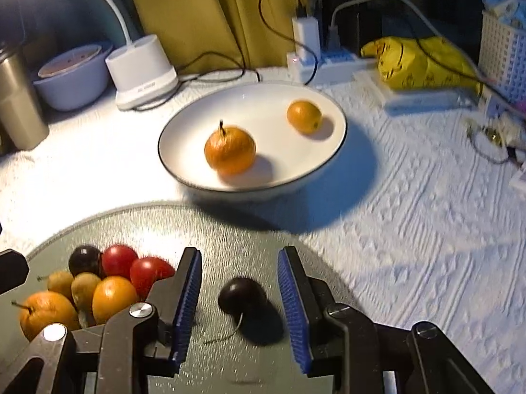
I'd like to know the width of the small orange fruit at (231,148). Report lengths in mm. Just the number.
42

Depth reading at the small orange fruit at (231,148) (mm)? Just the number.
237

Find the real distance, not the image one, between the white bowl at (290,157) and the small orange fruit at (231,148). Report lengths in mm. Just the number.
59

